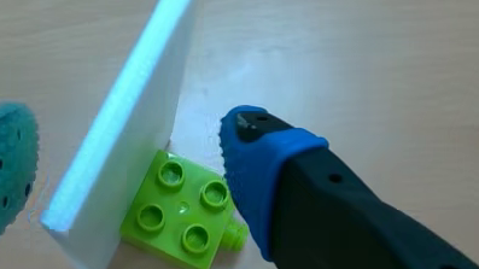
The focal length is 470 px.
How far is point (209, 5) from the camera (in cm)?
22.2
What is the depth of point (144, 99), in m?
0.095
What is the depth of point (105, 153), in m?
0.086
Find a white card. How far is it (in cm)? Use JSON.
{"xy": [129, 107], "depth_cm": 8.9}
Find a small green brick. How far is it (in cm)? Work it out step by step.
Pixel: (177, 212)
Edge pixels: (171, 260), (211, 169)
Size in the image = √((211 − 171)² + (260 − 169)²) = 99 px
Physical size ≈ 3.3 cm
Distance = focal length × physical size ÷ size in the image = 470 × 3.3 ÷ 99 = 15.7 cm
